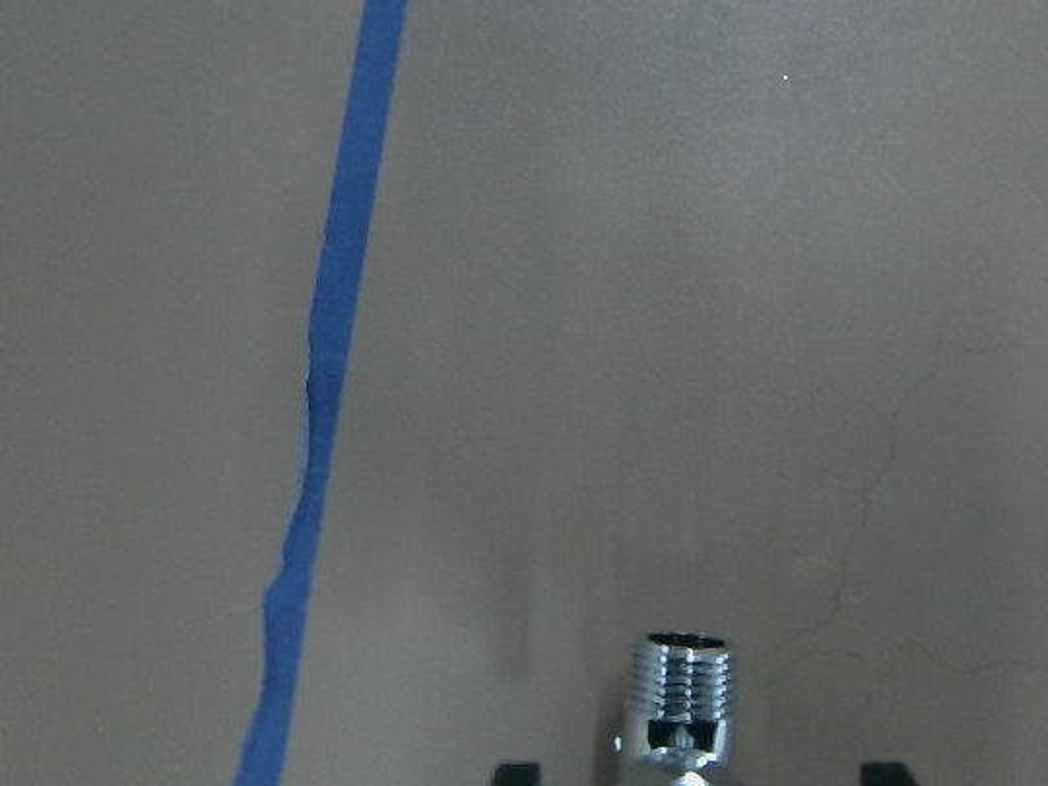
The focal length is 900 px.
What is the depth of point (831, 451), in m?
0.20
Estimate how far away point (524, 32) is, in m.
0.21
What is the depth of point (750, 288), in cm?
20.7
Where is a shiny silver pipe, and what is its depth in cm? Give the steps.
Position in the image: (680, 707)
Edge pixels: (625, 709), (732, 709)
Span in the image = 732 - 625 = 107 px
Physical span: about 2.0 cm
Distance from the camera = focal length * physical span / span in the image = 900 * 2.0 / 107 = 16.8 cm
